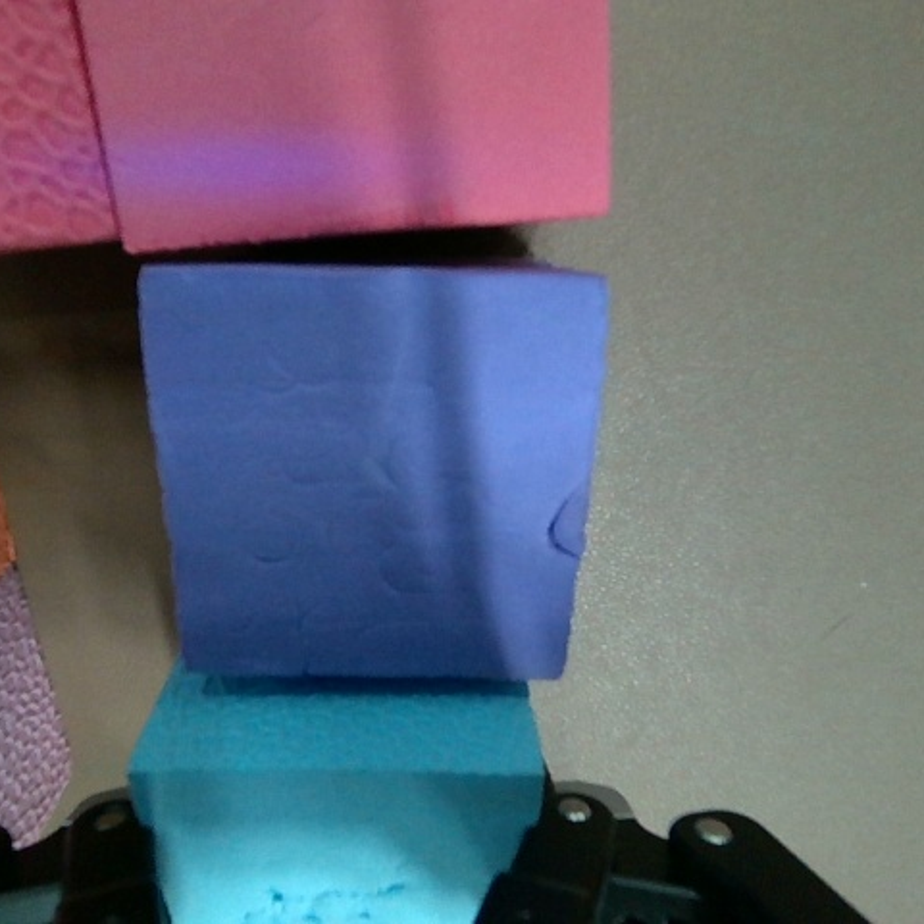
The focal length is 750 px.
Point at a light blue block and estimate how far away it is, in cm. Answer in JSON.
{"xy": [330, 797], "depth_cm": 10.9}
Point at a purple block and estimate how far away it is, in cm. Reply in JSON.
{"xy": [370, 472], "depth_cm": 9.9}
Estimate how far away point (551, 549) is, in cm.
10.3
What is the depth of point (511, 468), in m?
0.099
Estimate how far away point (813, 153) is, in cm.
14.2
